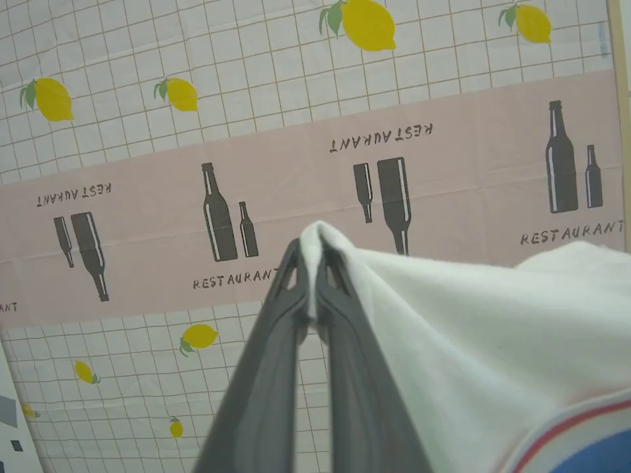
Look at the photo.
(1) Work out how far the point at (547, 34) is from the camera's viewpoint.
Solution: Approx. 0.50 m.
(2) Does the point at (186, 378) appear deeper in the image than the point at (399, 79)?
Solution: Yes.
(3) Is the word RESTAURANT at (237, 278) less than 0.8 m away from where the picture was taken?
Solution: Yes.
